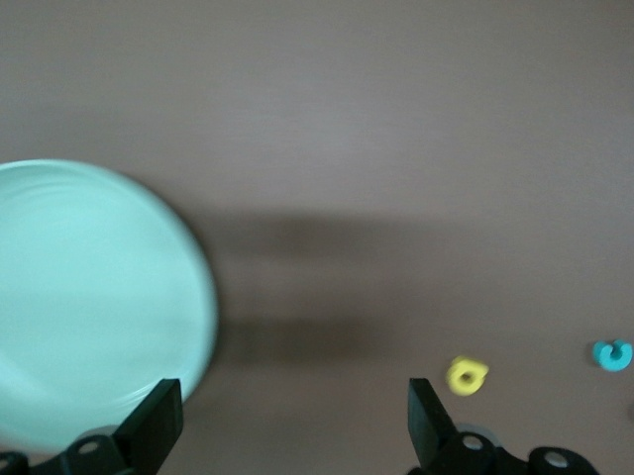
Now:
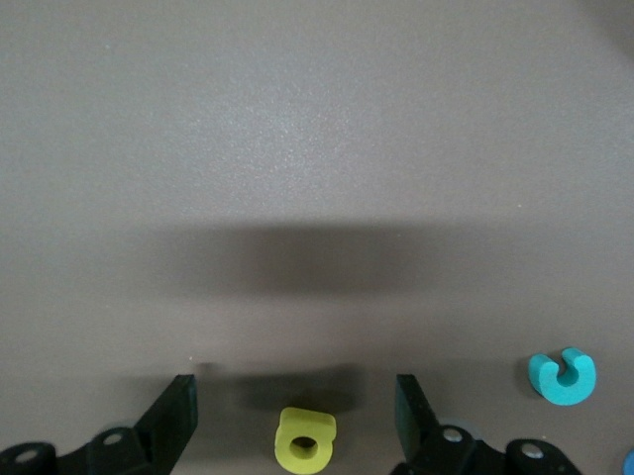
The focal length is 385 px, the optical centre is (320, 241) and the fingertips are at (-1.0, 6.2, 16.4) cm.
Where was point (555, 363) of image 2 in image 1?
[610, 346]
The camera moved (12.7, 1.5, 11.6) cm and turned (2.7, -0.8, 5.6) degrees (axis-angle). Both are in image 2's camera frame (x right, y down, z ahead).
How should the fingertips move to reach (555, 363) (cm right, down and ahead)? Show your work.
Match in image 1: (610, 346)
Lens distortion: too large to triangulate
Estimated depth ≈ 15.9 cm
Right of the camera = (x - centre x) * depth / focal length = (555 - 320) * 15.9 / 385 = 9.7 cm
Down from the camera = (y - centre y) * depth / focal length = (363 - 241) * 15.9 / 385 = 5.0 cm
From the fingertips = (right, down, depth) - fingertips = (9.7, 5.0, 15.9) - (-1.0, 6.2, 16.4) = (10.7, -1.2, -0.5) cm
Between the fingers? no
